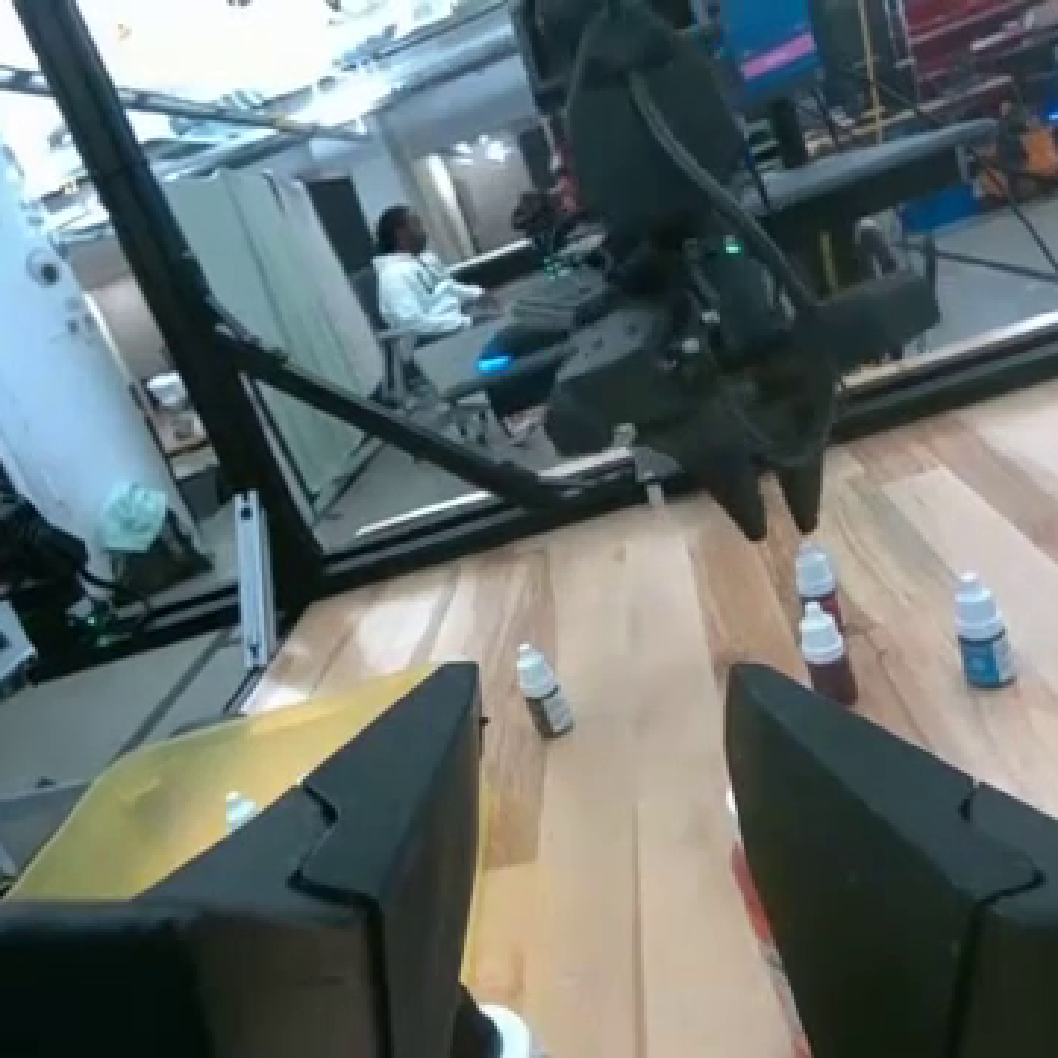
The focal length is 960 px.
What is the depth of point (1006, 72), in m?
3.758
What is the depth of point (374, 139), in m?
4.468
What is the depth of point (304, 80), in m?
4.344
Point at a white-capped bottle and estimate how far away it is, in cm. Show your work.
Position in the image: (545, 695)
Edge pixels: (523, 644), (559, 734)
Size in pixels = sqrt((559 - 523)^2 + (734 - 644)^2) = 97 px
Physical size ≈ 4.9 cm
Distance = focal length * physical size / size in pixels = 960 * 4.9 / 97 = 48.5 cm
